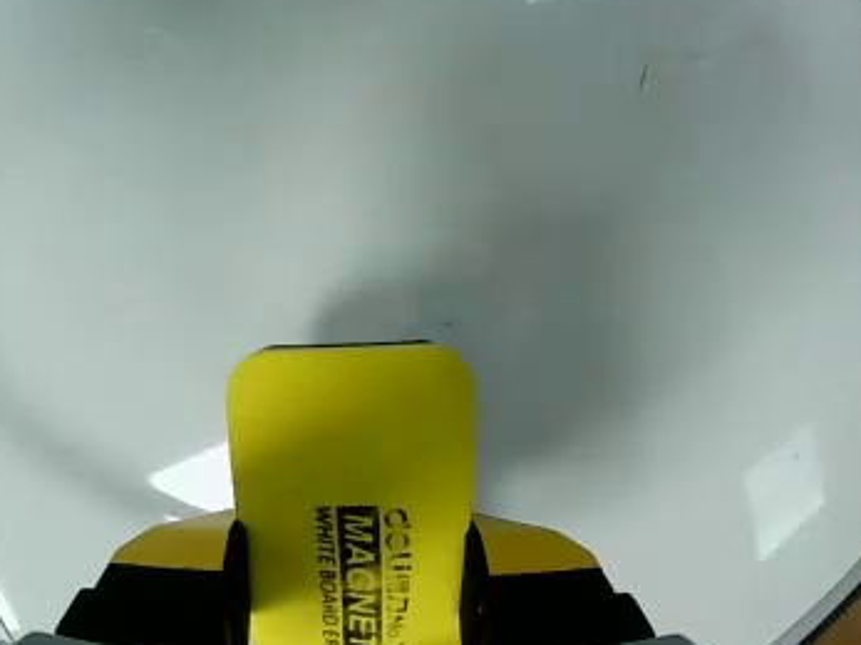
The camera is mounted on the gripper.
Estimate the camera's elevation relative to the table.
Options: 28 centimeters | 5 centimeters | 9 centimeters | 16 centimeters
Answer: 16 centimeters
